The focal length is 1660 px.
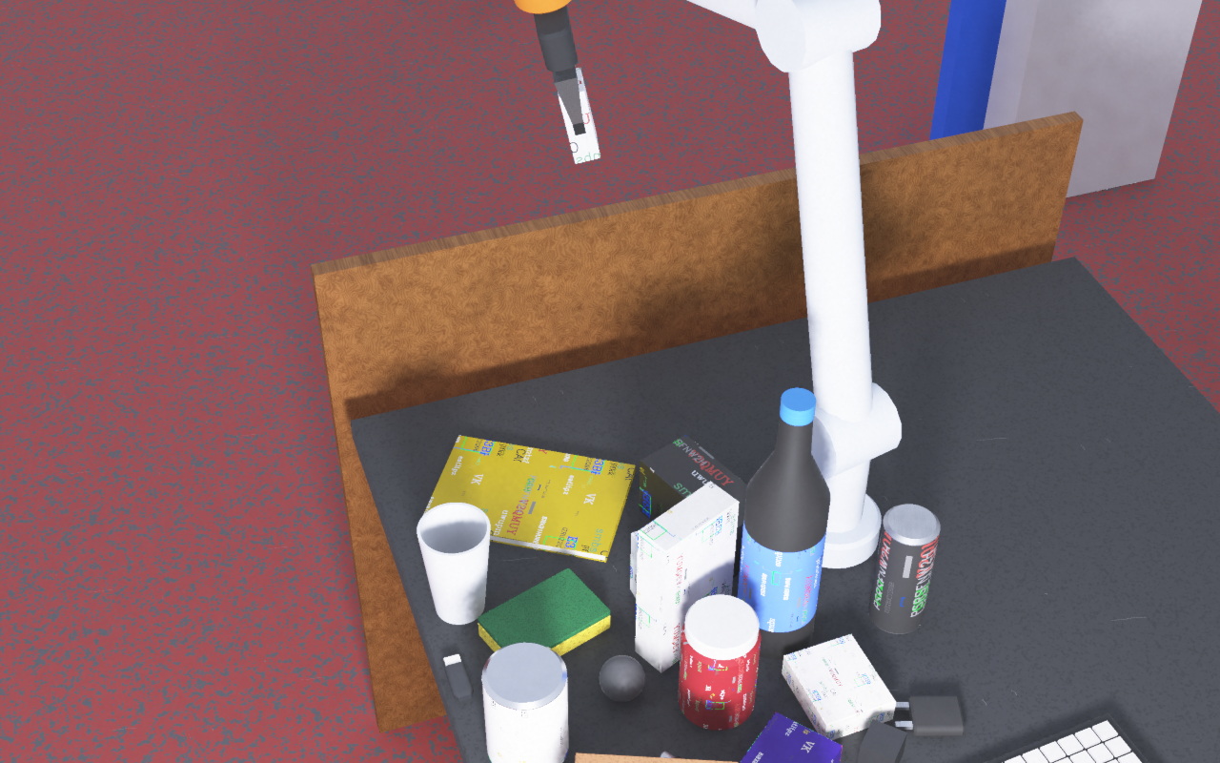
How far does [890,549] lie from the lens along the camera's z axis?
153.9 cm

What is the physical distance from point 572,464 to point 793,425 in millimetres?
407

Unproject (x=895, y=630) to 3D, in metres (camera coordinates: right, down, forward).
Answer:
(0.276, 0.241, 1.602)

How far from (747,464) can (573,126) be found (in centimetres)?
41.6

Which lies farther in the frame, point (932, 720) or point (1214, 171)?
point (1214, 171)

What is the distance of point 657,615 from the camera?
152.6 centimetres

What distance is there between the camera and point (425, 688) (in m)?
2.268

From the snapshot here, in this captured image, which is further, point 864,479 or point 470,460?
point 470,460

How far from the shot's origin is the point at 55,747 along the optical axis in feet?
7.470

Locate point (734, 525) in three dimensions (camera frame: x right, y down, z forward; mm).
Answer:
(115, 133, 1526)

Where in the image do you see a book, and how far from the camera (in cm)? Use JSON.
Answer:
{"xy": [538, 495], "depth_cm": 173.5}

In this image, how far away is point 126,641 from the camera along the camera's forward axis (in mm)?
2417

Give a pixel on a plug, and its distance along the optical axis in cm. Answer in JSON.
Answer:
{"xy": [932, 715], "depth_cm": 152.1}

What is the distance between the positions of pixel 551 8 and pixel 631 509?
53.1cm

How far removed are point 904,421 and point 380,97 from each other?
1.987 m

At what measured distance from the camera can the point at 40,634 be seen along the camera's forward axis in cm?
242.6

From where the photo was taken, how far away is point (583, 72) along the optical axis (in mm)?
3613

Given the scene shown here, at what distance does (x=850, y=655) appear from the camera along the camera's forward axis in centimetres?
155.4

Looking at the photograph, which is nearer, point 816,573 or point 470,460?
point 816,573
